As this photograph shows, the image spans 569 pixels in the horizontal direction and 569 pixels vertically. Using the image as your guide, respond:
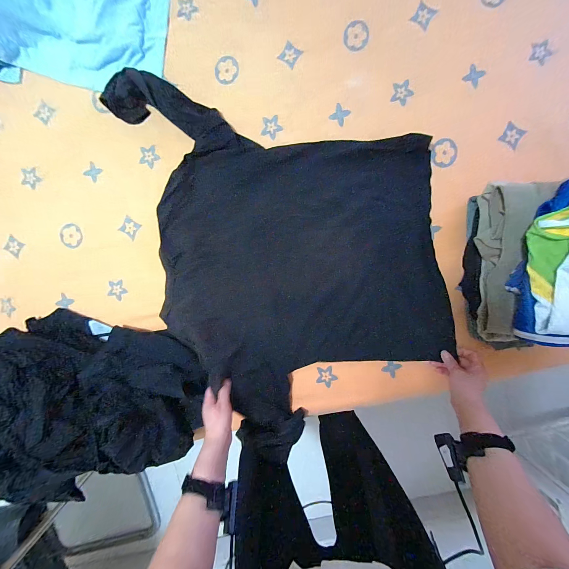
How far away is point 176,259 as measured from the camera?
55.2 cm

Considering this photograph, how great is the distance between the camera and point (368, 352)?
580 millimetres

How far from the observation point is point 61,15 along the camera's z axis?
0.52m

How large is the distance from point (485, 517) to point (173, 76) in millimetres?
971

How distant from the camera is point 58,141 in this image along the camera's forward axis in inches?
22.10

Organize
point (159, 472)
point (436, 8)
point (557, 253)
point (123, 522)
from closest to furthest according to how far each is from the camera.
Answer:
point (557, 253)
point (436, 8)
point (159, 472)
point (123, 522)

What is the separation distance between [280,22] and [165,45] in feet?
0.87

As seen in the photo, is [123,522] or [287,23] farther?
[123,522]

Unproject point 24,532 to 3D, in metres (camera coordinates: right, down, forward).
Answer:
(-0.753, 0.718, 0.695)

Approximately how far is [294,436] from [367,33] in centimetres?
92.2

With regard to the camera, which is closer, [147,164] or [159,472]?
[147,164]

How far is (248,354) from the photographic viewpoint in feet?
1.84

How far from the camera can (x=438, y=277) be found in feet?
1.74

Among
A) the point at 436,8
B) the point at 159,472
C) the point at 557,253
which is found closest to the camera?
the point at 557,253

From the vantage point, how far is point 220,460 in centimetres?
42.1

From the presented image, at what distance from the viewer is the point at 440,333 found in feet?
1.71

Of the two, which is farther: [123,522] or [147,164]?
[123,522]

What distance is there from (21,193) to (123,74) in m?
0.37

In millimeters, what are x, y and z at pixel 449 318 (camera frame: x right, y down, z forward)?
(350, 72, 509)

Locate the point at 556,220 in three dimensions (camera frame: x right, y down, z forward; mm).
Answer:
(416, -98, 367)

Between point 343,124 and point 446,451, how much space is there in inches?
26.50

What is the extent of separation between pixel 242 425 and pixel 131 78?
802mm

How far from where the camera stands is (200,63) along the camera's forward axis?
1.795 feet
